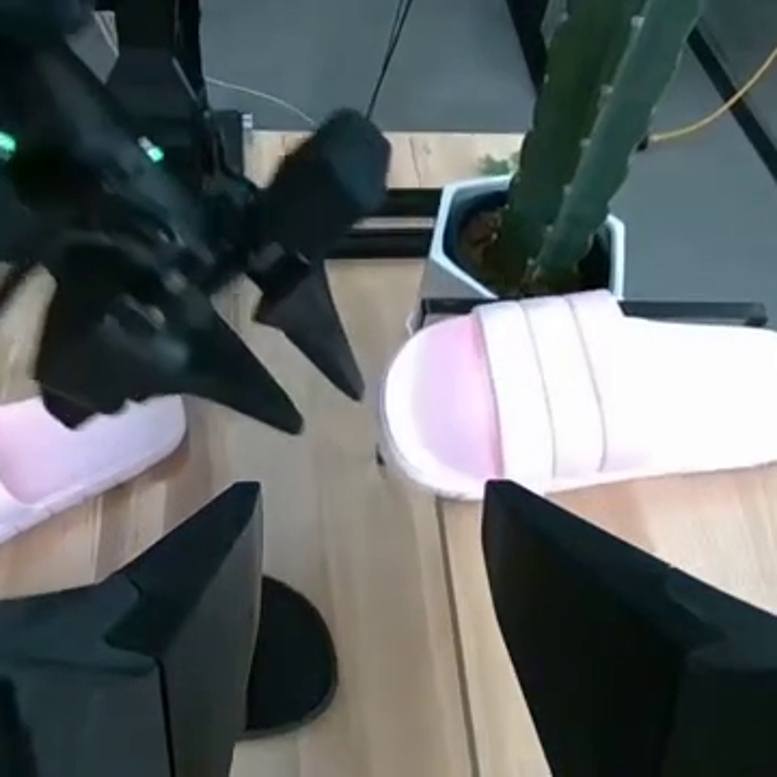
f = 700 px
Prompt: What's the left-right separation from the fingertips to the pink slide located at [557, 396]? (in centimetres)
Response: 10.1 cm right

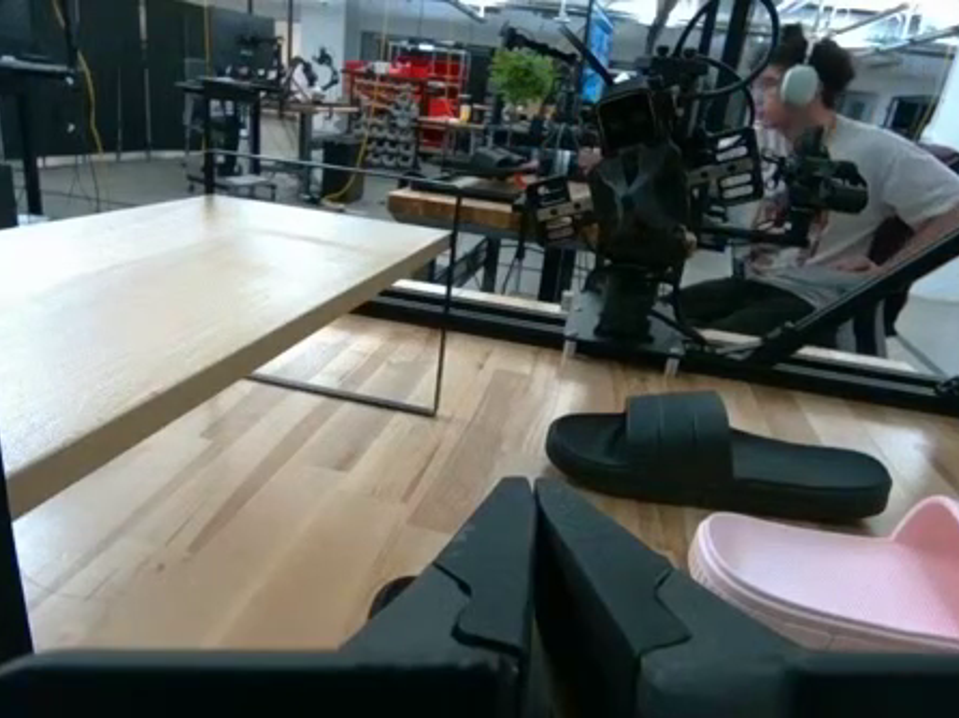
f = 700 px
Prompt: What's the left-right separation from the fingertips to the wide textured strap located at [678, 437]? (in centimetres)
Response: 12.4 cm right

